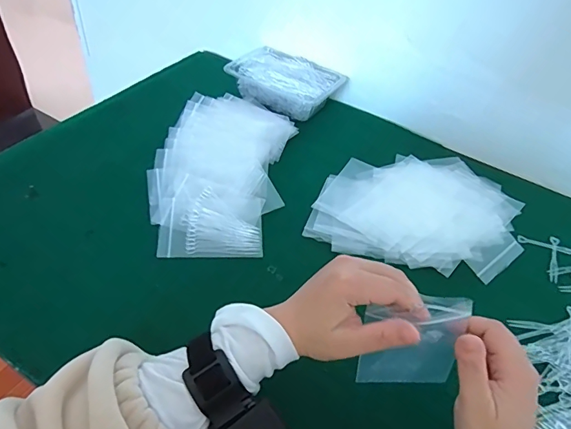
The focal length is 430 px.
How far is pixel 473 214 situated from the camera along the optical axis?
0.55 metres

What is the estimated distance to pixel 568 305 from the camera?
493 mm

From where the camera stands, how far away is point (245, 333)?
1.119 feet

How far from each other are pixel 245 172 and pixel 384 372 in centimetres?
30.3

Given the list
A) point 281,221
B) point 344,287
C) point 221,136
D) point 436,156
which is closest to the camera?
point 344,287

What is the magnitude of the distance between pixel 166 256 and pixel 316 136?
1.009 feet

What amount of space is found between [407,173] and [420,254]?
145mm

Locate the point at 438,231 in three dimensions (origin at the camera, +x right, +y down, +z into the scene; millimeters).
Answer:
(191, 21, 534)

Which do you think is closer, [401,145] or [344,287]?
[344,287]

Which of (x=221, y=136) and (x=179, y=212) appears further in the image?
(x=221, y=136)

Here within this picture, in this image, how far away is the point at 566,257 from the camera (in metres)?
0.55

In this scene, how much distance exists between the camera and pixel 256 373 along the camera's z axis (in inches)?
13.17

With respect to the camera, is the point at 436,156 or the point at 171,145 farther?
the point at 436,156

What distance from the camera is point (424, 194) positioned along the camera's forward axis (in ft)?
1.90

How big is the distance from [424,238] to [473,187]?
5.59 inches

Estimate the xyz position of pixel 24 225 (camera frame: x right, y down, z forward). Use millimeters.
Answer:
(-368, 16, 606)

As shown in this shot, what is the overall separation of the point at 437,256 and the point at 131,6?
3.009 feet

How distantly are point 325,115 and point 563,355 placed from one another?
46.5cm

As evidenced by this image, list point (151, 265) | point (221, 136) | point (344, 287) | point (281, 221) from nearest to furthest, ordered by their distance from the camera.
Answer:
point (344, 287), point (151, 265), point (281, 221), point (221, 136)

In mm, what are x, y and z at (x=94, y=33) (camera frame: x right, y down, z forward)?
(-457, -434, 1028)

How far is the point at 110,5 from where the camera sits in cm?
101.4

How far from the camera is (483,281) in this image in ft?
1.68

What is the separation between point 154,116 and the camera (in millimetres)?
739
